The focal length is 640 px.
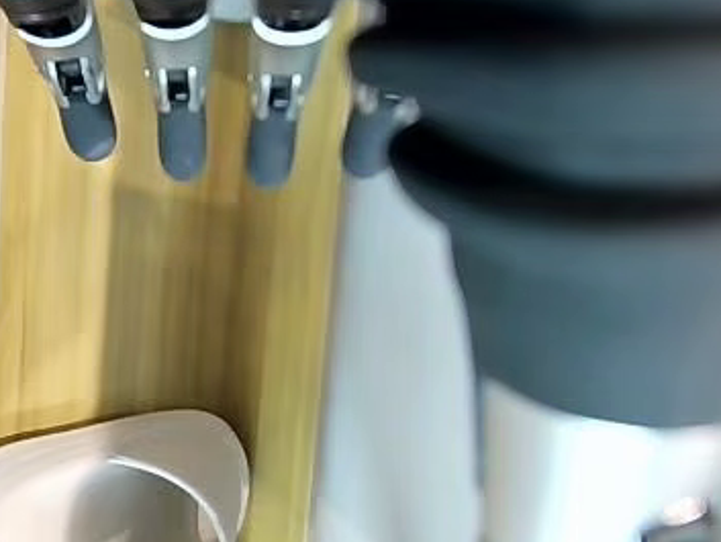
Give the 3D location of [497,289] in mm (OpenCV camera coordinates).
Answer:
(13, 2, 63)

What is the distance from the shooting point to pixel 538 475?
0.07 m

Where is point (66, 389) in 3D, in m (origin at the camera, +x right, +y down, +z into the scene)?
(-0.155, 0.063, 0.314)

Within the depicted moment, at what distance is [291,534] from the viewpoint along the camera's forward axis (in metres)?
0.43

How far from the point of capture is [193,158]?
0.586 ft

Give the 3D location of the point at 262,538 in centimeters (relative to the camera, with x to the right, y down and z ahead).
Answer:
(-6.9, 18.8, 43.5)

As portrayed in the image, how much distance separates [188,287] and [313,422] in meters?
0.12

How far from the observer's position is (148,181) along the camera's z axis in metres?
0.36

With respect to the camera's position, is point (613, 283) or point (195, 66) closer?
point (613, 283)

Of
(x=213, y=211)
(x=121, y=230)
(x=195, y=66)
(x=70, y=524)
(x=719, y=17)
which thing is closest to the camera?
(x=719, y=17)

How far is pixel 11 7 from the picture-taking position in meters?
0.10

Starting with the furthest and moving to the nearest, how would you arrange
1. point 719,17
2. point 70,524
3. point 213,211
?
1. point 213,211
2. point 70,524
3. point 719,17

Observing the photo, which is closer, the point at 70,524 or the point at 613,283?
the point at 613,283

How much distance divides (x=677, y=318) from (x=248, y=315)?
15.43 inches

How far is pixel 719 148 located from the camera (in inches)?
1.98

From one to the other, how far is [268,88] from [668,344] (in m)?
0.10

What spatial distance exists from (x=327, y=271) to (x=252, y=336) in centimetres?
7.4

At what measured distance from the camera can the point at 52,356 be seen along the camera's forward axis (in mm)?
303

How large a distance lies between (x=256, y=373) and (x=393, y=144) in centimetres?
38.0

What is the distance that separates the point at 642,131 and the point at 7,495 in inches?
10.87

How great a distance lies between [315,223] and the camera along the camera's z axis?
41.7 cm

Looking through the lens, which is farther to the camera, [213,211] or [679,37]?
[213,211]

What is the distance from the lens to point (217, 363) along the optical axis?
17.31 inches
